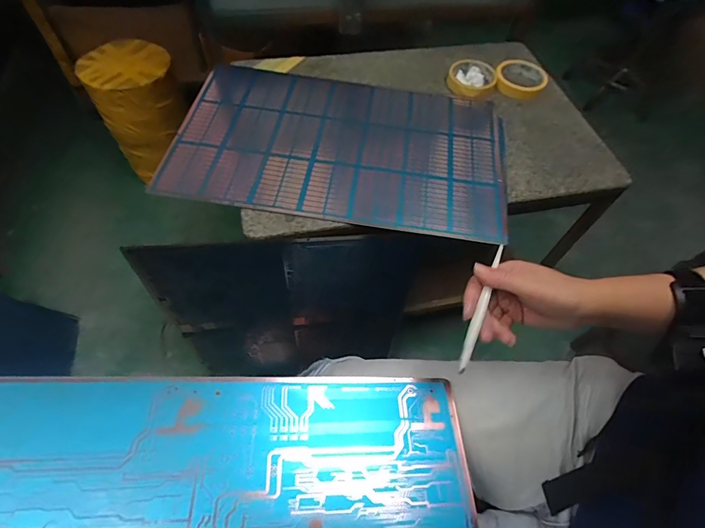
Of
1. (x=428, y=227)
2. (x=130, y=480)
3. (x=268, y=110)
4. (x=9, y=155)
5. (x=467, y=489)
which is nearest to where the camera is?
(x=130, y=480)

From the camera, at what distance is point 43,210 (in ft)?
3.87

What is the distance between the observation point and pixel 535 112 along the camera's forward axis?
0.72 meters

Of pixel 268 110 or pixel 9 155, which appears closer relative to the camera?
pixel 268 110

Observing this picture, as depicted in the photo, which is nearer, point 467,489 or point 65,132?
point 467,489

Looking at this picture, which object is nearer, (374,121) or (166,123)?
(374,121)

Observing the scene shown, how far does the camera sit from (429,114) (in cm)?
66.0

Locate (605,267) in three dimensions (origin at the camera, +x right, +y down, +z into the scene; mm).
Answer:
(880, 11, 1349)

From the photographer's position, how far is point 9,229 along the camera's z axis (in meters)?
1.13

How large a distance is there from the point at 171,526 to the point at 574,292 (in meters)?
0.41

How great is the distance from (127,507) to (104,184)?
1.11 meters

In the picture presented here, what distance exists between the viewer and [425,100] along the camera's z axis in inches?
26.31

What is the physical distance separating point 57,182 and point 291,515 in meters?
1.32

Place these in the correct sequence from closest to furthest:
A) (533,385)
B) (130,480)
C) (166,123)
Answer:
(130,480) → (533,385) → (166,123)

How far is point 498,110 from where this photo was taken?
701 mm

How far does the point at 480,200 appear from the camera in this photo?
22.97 inches

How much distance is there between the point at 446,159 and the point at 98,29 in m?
1.07

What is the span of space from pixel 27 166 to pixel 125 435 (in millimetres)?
1240

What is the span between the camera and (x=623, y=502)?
1.042 feet

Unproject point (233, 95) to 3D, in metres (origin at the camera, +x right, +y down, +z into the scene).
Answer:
(-0.231, -0.326, 0.753)

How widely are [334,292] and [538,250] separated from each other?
69.3 cm

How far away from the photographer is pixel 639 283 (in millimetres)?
370

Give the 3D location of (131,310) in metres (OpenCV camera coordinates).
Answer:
(-0.590, 0.125, 1.035)
